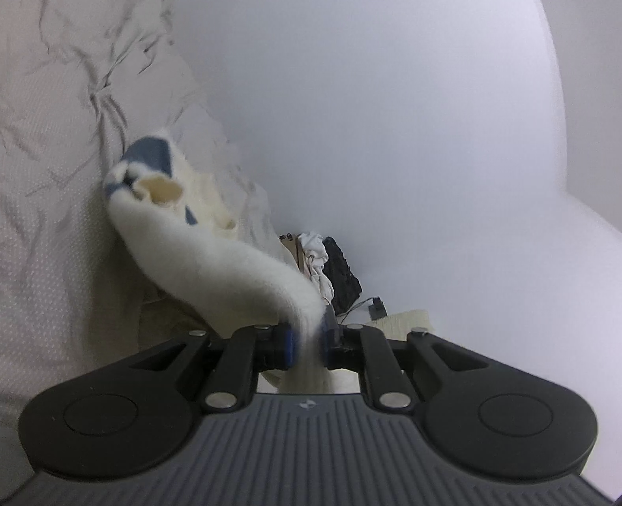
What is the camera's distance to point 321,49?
1135 mm

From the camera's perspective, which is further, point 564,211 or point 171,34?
point 564,211

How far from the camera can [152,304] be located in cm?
37.7

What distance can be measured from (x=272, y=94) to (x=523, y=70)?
140.8 cm

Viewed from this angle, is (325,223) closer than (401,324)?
No

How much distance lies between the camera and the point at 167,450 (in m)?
0.04

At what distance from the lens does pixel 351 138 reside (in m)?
1.39

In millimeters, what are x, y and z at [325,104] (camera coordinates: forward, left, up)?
(1292, -68, 702)

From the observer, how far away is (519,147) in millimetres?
1371

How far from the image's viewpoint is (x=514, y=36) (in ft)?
3.24

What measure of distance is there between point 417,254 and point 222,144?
137.6 centimetres

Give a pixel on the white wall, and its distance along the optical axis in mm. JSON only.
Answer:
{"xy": [388, 134], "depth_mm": 1391}

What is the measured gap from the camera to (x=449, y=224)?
170.4 centimetres

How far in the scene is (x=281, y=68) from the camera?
1178 millimetres

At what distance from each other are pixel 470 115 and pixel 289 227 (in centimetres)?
119.3

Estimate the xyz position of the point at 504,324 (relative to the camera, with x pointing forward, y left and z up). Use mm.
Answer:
(1276, -1001, -377)

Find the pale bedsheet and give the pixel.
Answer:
(45,185)

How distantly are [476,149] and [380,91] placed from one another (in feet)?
2.15
